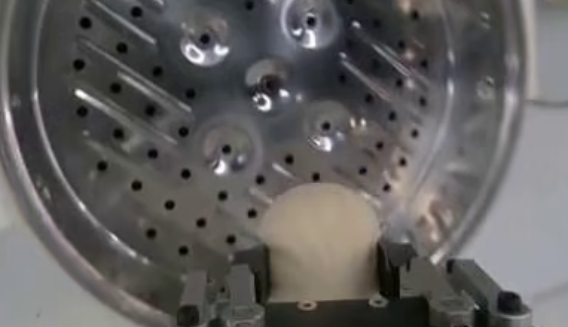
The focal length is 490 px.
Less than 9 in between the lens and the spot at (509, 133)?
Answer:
No.
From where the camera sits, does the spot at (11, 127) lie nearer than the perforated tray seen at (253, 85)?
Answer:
Yes.
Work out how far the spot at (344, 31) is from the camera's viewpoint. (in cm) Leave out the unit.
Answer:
34
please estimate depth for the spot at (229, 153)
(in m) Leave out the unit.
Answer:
0.33
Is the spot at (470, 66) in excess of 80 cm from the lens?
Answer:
No.
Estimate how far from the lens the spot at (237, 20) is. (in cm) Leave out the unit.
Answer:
32
